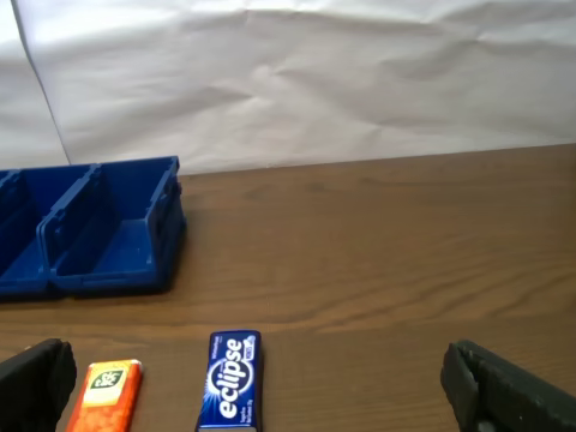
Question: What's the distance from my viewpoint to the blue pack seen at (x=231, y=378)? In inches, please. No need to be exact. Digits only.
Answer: 10

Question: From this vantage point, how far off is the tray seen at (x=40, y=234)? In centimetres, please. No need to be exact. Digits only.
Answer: 33

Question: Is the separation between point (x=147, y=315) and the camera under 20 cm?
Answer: no

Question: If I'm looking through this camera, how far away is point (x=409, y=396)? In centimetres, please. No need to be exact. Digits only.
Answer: 27

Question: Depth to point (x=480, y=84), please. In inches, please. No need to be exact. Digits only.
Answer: 23

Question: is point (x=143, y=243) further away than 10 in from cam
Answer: yes

